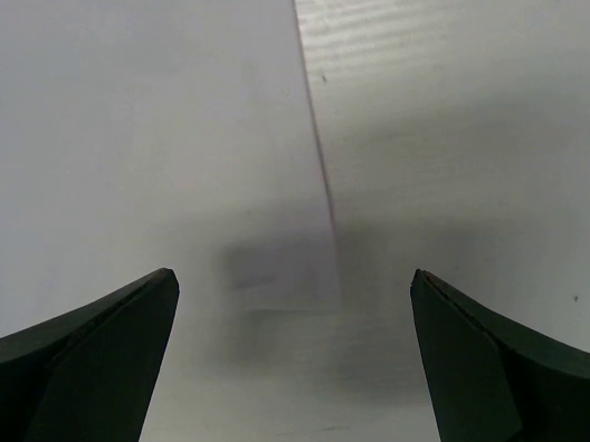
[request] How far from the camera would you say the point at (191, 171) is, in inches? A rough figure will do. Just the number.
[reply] 7
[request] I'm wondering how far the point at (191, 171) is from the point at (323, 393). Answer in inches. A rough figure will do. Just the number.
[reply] 5
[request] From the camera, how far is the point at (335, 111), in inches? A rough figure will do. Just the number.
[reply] 6
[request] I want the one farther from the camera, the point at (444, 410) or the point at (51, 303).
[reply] point at (51, 303)
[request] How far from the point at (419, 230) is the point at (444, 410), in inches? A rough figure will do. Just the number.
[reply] 3
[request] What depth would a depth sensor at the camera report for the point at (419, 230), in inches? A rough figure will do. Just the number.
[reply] 7
